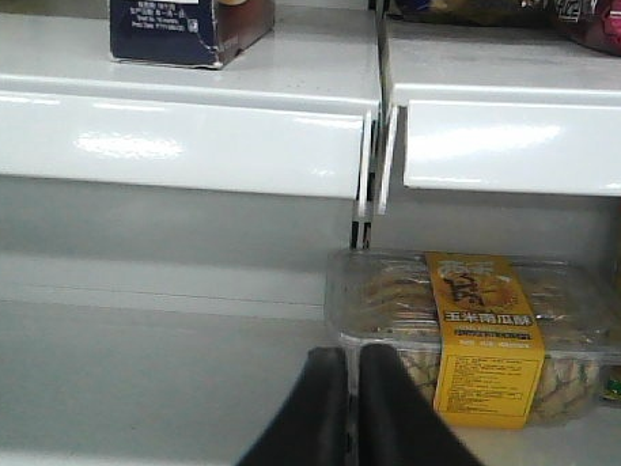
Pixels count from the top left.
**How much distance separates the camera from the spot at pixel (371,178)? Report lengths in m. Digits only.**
0.237

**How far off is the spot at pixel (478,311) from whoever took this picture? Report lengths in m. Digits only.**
0.505

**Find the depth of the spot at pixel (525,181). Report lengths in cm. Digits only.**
21.5

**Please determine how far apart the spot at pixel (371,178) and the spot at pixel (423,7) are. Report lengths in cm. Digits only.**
24.7

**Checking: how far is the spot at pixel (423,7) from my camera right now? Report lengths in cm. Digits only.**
44.0

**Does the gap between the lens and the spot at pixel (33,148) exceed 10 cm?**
Yes

